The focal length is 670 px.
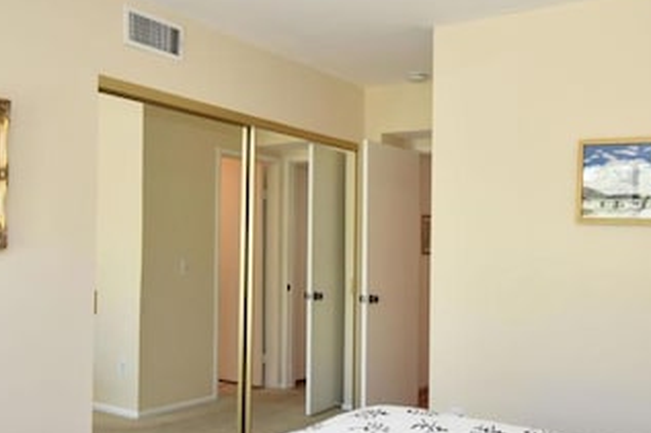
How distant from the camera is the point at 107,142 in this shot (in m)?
3.39

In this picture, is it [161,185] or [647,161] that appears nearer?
[647,161]

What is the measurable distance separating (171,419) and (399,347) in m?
1.82

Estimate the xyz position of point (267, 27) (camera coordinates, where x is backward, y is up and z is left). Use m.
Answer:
(-3.87, 1.06, 0.32)

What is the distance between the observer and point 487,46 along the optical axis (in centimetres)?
366

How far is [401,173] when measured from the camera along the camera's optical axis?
5.00 metres

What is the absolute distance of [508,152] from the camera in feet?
11.7

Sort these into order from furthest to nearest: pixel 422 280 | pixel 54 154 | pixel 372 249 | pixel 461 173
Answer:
1. pixel 422 280
2. pixel 372 249
3. pixel 461 173
4. pixel 54 154

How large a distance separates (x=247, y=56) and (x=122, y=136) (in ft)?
3.31

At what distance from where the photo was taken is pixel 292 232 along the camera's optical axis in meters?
5.06

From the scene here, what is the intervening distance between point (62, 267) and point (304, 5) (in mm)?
1765

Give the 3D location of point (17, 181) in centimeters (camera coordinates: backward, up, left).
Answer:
(-292, 14, 132)

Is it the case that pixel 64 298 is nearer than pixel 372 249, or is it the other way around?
pixel 64 298

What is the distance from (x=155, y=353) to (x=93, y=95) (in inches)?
59.2

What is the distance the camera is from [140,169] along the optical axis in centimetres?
367

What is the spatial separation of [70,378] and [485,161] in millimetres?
2366

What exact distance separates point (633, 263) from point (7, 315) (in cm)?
286

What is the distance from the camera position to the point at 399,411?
2.55m

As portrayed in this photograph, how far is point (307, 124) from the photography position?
15.2 ft

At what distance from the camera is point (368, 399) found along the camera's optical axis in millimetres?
4517

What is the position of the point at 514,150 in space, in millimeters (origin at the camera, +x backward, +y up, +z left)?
(-3545, 340, -995)

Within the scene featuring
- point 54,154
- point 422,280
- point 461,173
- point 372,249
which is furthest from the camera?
point 422,280
